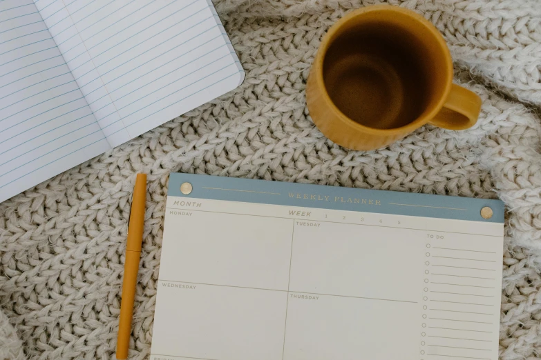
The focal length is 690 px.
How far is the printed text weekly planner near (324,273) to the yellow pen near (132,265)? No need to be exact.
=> About 13 cm.
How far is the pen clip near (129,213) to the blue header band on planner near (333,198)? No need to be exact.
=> About 14 cm.
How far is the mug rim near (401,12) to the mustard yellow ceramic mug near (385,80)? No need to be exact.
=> About 6 cm.
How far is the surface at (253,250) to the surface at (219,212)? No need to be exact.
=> About 3 cm.
